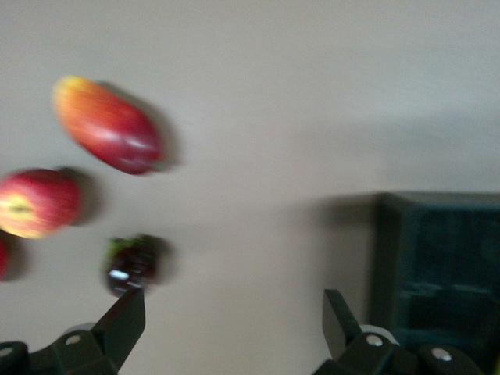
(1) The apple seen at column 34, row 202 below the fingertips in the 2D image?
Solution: No.
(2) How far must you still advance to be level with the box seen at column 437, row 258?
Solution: 0.169 m along the approach axis.
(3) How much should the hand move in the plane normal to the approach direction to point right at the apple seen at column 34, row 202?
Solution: Needs 0.199 m to the left and 0.040 m up to point at the apple seen at column 34, row 202.
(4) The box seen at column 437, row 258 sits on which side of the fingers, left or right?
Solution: Pretty sure it's right.
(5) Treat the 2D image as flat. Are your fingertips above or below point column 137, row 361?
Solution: In the 2D image, the fingertips are above point column 137, row 361.
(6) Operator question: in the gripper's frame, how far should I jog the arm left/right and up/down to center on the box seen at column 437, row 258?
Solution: To line the gripper up with the box seen at column 437, row 258 in its own frame, it should move 0.216 m to the right and 0.028 m down.
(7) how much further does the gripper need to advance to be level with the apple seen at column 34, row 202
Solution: 0.128 m along the approach axis.
